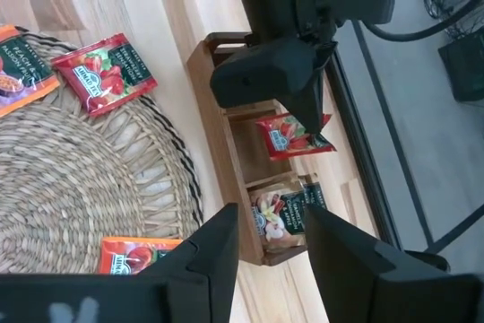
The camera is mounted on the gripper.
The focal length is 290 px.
sideways offset the red tea sachet at (x=103, y=68) vs gripper
Tell me briefly.
Close to 15.0 cm left.
Measured only along the gripper's pointing direction, how far away from the fingertips is the red tea sachet at (x=103, y=68)? Tell me briefly.
20.4 cm more.
wrist cam: the red tea sachet at (x=103, y=68) above or below the jaws' center line, how far
Tell me briefly.
Moving 4.2 cm up aligns it.
